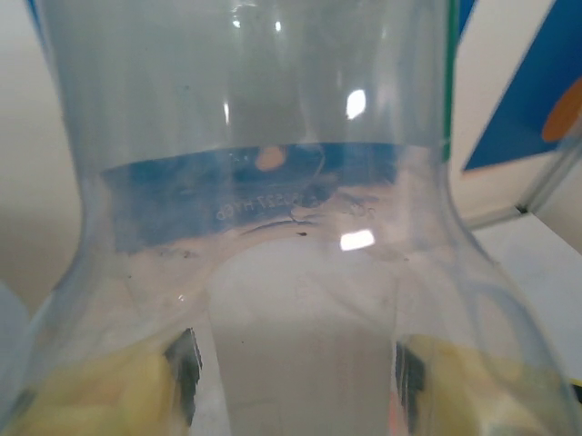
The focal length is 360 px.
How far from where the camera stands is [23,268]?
0.390 m

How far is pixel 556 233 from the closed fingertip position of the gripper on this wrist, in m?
0.854

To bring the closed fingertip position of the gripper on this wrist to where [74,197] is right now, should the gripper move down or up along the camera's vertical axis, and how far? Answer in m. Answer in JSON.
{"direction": "up", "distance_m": 0.055}

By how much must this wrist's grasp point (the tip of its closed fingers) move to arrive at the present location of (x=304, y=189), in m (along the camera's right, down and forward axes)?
(0.017, -0.076, 0.430)

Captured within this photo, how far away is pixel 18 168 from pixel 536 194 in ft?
2.900

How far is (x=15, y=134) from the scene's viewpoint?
0.296m

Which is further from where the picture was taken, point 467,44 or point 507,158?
point 507,158

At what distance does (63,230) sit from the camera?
14.83 inches

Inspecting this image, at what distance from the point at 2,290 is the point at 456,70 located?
511mm

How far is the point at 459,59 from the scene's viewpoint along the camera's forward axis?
16.99 inches

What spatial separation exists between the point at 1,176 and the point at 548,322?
73.6 centimetres

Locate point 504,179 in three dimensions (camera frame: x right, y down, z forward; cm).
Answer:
(40.9, -7.3, 68.2)

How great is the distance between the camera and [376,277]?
20.75 inches

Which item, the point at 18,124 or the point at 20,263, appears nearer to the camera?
the point at 18,124

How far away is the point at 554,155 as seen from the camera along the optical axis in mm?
698

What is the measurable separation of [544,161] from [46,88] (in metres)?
0.809

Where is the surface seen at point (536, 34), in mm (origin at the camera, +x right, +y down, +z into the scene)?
(313, -234, 453)

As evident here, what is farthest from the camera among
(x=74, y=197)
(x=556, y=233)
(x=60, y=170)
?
(x=556, y=233)

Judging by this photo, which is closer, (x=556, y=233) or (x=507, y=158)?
(x=507, y=158)

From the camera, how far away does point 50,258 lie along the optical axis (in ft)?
1.296

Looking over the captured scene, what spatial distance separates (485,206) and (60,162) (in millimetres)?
729

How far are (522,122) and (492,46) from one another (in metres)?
0.196

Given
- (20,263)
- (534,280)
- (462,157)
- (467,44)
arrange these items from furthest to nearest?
(534,280) > (462,157) > (467,44) > (20,263)

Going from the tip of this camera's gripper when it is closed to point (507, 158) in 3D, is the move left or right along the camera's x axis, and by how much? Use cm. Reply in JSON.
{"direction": "right", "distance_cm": 38.5}

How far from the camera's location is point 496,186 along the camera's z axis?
690mm

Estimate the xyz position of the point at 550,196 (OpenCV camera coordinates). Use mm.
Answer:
(544, -44, 743)

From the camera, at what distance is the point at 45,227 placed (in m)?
0.366
